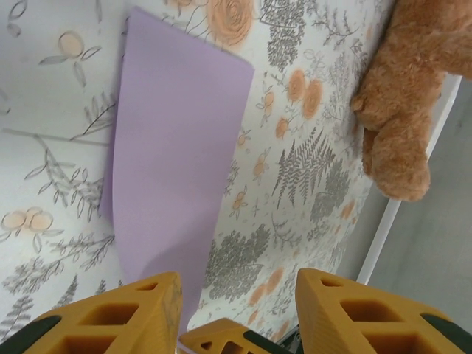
Q: In which lateral direction, left or right, does the purple paper at <184, 92> sit relative to the gripper?
A: left
Q: Distance from the end of the fingers to the teddy bear at <426, 42>, please. I need it in centimeters. Round it. Just the number.
A: 37
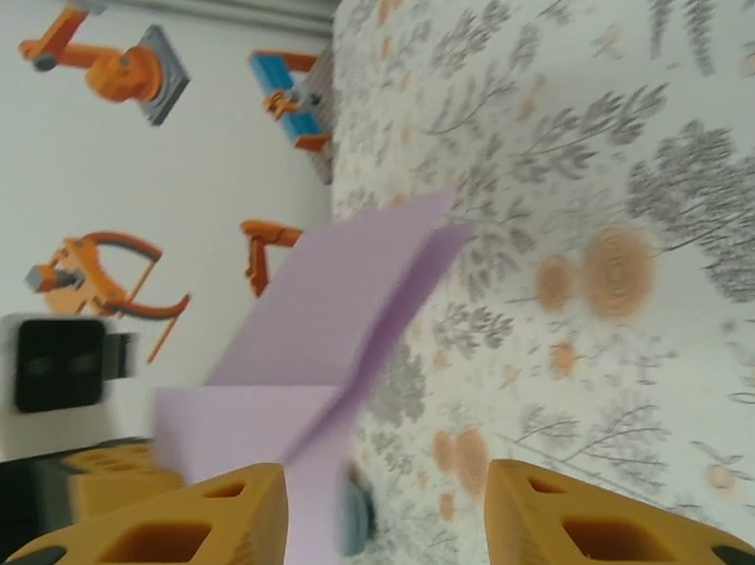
Q: In which lateral direction, left or right, does the sheet at <617, 118> sit relative to the gripper?
A: right
